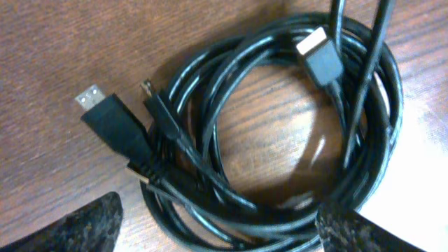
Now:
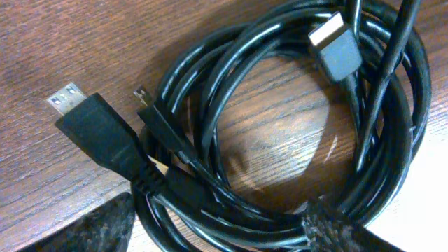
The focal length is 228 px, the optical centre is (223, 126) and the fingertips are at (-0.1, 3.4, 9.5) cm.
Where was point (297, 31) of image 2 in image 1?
[287, 43]
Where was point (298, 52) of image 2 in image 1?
[290, 61]
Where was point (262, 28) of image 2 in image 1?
[256, 39]
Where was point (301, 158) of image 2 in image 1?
[298, 155]
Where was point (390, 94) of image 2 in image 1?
[369, 98]
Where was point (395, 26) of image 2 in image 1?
[370, 41]
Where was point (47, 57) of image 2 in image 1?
[77, 68]
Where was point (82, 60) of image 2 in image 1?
[106, 70]
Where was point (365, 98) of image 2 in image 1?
[349, 101]
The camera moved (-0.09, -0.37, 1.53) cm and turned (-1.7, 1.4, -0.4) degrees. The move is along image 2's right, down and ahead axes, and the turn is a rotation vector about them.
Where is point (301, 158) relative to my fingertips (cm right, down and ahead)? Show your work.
Match in image 1: (298, 155)
Lens distortion: small, but the shift is too small to rely on once the turn is undone
Depth ≈ 12.3 cm
Right of the camera = (x - centre x) * depth / focal length = (301 - 223) * 12.3 / 228 = 4.2 cm
Down from the camera = (y - centre y) * depth / focal length = (158 - 126) * 12.3 / 228 = 1.7 cm
Offset = (right, down, depth) - fingertips = (4.2, 1.7, 12.3) - (-0.1, 3.4, 9.5) = (4.3, -1.7, 2.8) cm
Would the fingertips close on that exact spot? no
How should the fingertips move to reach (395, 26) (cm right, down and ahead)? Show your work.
Match in image 1: (370, 41)
Lens distortion: small
Without the rotation = (370, 41) rotated by (1.7, -1.4, 0.4) degrees = (364, 36)
Disparity in x = 364 - 395 = -31 px
Pixels from centre = 364 - 223 = 141 px
Depth = (focal length * move right - pixels from centre * move ahead) / disparity = (228 * (-0.09) - 141 * 1.53) / (-31) = (-20.52 - 215.73) / (-31) = -236.25 / (-31) = 7.6 cm
Right of the camera = (x - centre x) * depth / focal length = (395 - 223) * 7.6 / 228 = 5.7 cm
Down from the camera = (y - centre y) * depth / focal length = (26 - 126) * 7.6 / 228 = -3.3 cm
Offset = (right, down, depth) - fingertips = (5.7, -3.3, 7.6) - (-0.1, 3.4, 9.5) = (5.8, -6.7, -1.9) cm
Would the fingertips close on that exact spot? no
